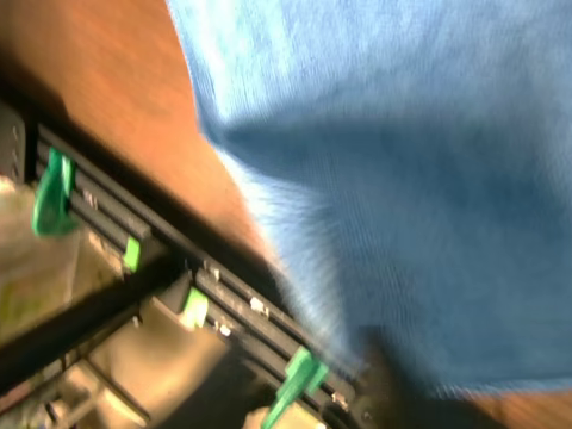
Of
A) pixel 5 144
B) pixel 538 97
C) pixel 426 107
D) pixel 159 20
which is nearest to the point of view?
pixel 538 97

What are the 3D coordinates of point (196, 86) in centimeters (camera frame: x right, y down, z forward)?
(-5.2, -7.5, 22.7)

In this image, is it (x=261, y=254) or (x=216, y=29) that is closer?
(x=216, y=29)

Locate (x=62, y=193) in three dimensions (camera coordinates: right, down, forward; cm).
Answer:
(-17.3, -1.6, 30.4)

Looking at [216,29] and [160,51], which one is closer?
[216,29]

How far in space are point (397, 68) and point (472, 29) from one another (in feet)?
0.109

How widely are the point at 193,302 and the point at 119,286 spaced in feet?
0.179

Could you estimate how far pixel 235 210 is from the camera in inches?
10.08

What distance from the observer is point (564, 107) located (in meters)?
0.150

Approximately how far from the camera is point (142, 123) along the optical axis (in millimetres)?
270

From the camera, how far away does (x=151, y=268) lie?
26.8 centimetres

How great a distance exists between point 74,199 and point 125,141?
0.068 meters

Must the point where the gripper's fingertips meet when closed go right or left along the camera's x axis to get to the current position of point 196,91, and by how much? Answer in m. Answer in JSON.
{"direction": "left", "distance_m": 0.055}

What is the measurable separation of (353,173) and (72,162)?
0.215 m

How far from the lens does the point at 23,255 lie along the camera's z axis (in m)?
1.717

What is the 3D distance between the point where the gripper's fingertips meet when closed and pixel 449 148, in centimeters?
12.6

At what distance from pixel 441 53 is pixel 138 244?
0.759ft

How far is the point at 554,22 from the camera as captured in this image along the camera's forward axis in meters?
0.143

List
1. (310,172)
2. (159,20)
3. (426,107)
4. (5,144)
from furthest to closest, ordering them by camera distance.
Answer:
(5,144)
(159,20)
(310,172)
(426,107)

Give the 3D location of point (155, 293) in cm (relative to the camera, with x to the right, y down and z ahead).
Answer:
(-8.9, 5.4, 26.8)

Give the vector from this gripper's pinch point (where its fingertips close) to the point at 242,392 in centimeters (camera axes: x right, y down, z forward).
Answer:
(-1.0, -0.3, -2.7)

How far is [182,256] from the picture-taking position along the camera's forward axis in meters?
0.270

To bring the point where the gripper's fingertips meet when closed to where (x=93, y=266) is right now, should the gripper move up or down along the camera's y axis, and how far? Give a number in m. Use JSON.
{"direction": "down", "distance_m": 0.242}

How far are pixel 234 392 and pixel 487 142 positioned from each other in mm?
154

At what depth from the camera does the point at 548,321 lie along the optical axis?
17.0cm

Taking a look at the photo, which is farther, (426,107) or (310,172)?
(310,172)

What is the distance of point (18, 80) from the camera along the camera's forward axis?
32.3 centimetres
